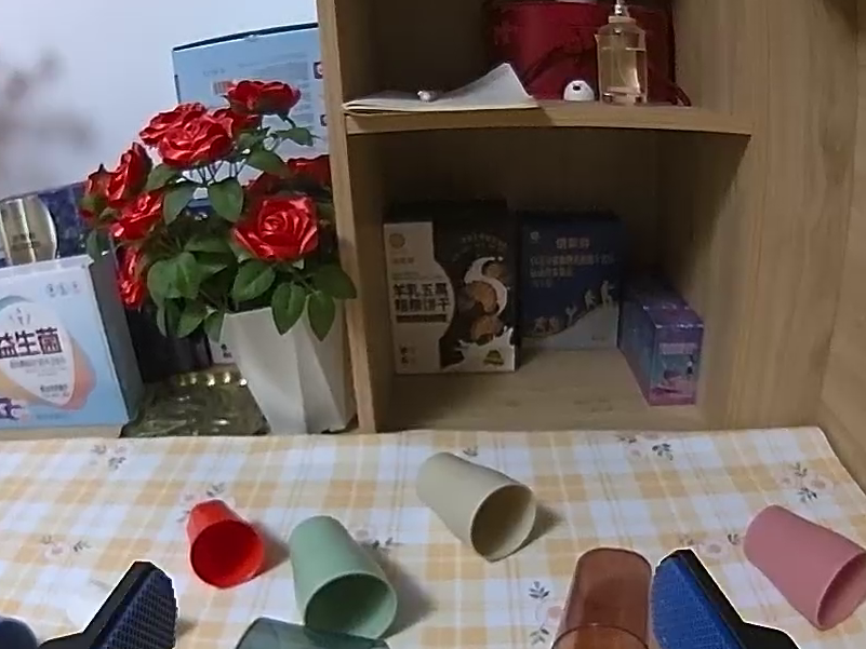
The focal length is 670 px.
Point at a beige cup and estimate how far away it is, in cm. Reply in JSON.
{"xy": [481, 505], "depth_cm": 53.6}
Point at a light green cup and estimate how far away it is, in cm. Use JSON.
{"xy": [349, 603], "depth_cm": 51.4}
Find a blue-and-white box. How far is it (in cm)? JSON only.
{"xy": [42, 335], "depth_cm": 83.0}
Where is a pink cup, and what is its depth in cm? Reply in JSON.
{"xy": [817, 568], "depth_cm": 43.6}
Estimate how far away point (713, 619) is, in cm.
8.9
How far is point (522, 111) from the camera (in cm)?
57.9
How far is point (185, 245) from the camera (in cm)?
62.0
